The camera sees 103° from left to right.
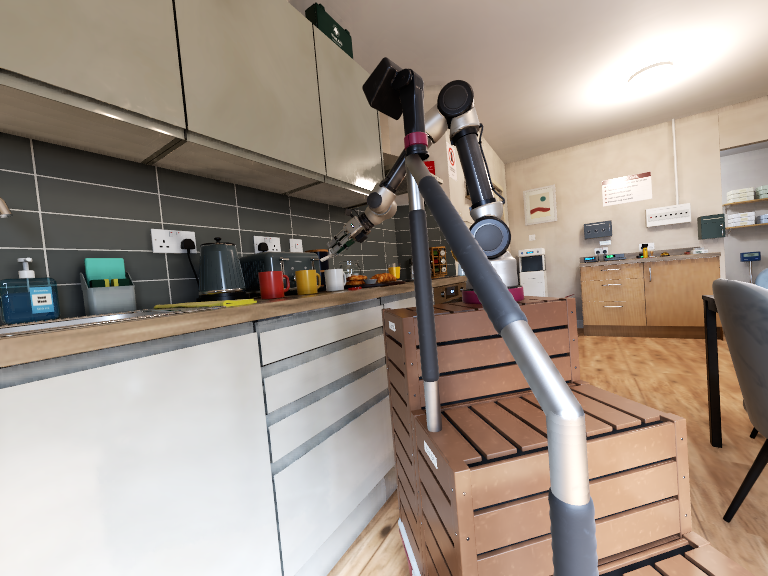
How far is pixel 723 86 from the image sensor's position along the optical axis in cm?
297.8

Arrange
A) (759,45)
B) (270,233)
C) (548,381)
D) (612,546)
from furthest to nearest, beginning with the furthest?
1. (759,45)
2. (270,233)
3. (612,546)
4. (548,381)

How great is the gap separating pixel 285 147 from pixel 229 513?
4.021ft

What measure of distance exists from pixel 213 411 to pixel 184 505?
18.4 cm

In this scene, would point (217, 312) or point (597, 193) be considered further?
point (597, 193)

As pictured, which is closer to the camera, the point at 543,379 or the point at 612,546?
the point at 543,379

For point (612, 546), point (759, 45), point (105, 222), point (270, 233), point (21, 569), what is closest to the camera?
point (21, 569)

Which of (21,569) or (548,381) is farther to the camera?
(21,569)

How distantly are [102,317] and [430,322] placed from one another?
91.5cm

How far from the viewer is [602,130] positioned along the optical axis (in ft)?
12.34

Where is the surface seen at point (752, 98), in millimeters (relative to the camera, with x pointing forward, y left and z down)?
(3273, -3979, -2046)

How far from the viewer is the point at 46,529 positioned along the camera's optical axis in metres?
0.47

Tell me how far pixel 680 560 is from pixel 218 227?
1.65 metres

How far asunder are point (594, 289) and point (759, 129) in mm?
2325

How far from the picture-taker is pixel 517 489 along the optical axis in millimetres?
529

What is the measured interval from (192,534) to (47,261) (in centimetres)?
86.7

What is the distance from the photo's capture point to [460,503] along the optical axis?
505 millimetres

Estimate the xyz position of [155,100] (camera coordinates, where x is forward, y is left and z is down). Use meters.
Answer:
(0.861, 0.649, -0.533)

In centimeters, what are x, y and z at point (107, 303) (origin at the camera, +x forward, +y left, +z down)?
(93.0, 84.9, 4.8)

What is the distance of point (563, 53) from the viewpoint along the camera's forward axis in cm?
230.8

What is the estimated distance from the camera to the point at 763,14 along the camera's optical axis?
209.0 centimetres

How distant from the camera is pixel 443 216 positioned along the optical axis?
18.76 inches

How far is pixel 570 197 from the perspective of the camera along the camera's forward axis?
425.5 centimetres
